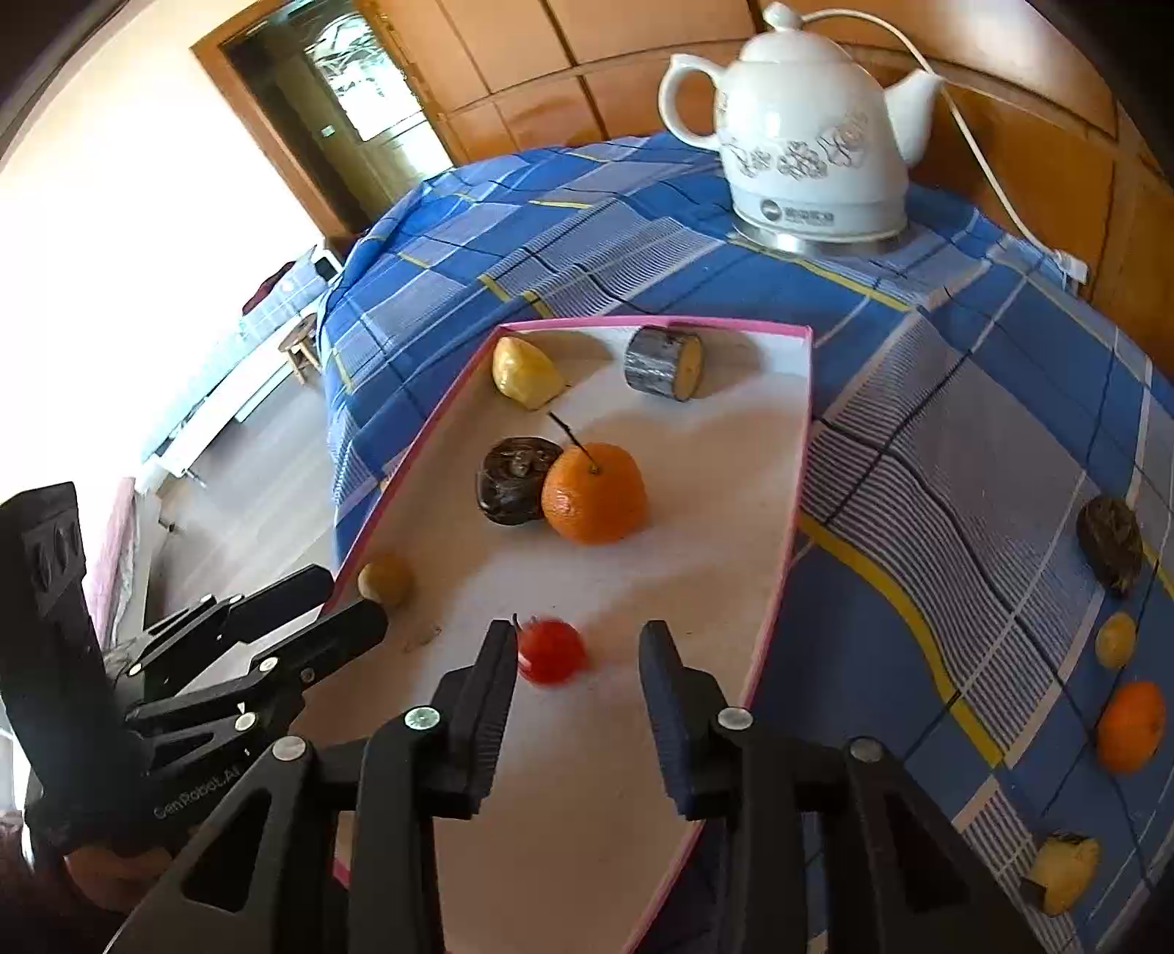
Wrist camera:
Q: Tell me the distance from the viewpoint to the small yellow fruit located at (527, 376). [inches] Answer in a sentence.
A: Along the camera's viewing axis, the small yellow fruit located at (527, 376) is 9.5 in out.
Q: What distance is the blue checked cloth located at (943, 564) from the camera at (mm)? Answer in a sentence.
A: The distance from the camera to the blue checked cloth located at (943, 564) is 130 mm.
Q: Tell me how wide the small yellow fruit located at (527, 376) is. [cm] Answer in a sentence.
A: The span of the small yellow fruit located at (527, 376) from edge to edge is 3.2 cm.
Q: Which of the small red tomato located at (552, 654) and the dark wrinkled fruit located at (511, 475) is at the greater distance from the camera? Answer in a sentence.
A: In this photo, of the small red tomato located at (552, 654) and the dark wrinkled fruit located at (511, 475), the more distant one is the dark wrinkled fruit.
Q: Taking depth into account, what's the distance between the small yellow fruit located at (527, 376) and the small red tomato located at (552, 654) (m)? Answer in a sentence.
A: Taking depth into account, the small yellow fruit located at (527, 376) and the small red tomato located at (552, 654) are 0.154 m apart.
